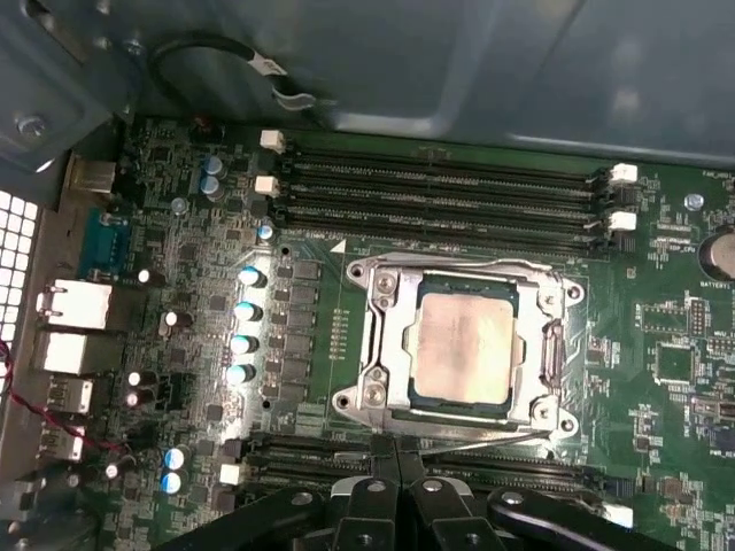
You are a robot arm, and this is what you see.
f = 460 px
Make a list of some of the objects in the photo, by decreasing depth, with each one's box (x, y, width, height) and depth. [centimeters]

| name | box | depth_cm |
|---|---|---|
| black memory slot | [286, 170, 307, 42] | 20.0 |
| black memory slot | [293, 149, 298, 42] | 20.0 |
| black memory slot | [287, 188, 304, 47] | 19.9 |
| black memory slot | [284, 212, 324, 44] | 19.7 |
| blue silver capacitor | [202, 155, 23, 23] | 19.6 |
| green motherboard | [80, 119, 655, 432] | 19.6 |
| blue silver capacitor | [200, 176, 24, 26] | 19.5 |
| blue silver capacitor | [257, 219, 19, 23] | 19.2 |
| blue silver capacitor | [238, 266, 28, 21] | 19.0 |
| blue silver capacitor | [233, 302, 30, 19] | 18.8 |
| blue silver capacitor | [230, 335, 28, 20] | 18.6 |
| black memory slot | [424, 453, 170, 28] | 18.5 |
| blue silver capacitor | [225, 364, 31, 23] | 18.4 |
| black memory slot | [427, 466, 159, 25] | 18.4 |
| blue silver capacitor | [163, 445, 28, 26] | 18.1 |
| blue silver capacitor | [160, 472, 24, 24] | 17.9 |
| black cable | [147, 31, 175, 95] | 17.9 |

